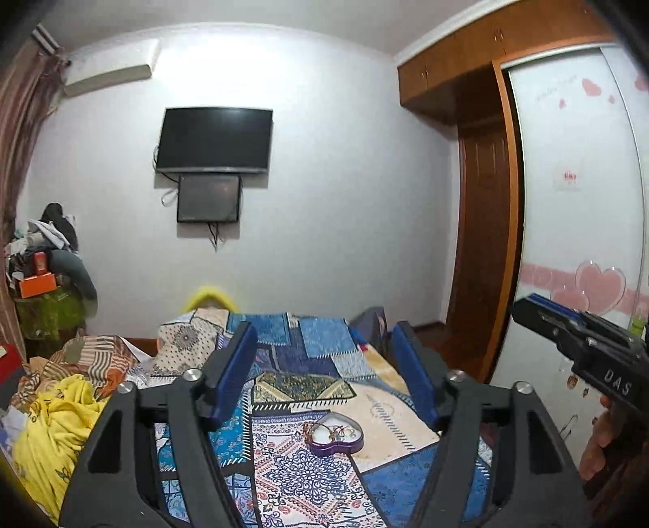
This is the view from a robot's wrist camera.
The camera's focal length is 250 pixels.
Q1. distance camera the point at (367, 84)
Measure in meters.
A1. 1.62 m

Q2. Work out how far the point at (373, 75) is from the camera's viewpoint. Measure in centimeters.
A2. 162 cm

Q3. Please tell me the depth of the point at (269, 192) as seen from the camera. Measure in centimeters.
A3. 152 cm

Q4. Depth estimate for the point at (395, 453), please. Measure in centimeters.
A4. 32 cm

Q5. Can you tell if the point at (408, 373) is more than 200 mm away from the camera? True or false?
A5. False

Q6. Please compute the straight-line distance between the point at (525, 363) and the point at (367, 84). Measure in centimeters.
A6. 218 cm

